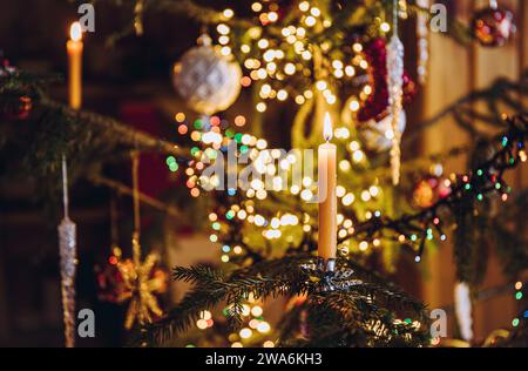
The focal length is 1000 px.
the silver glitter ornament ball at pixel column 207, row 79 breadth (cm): 6.4
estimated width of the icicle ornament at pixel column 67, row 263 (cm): 1.2
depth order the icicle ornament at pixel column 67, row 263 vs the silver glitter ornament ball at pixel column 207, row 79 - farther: silver glitter ornament ball
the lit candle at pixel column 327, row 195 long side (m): 0.098
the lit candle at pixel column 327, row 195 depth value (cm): 66.5
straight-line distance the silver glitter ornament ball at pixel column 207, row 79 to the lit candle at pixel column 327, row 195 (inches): 13.0
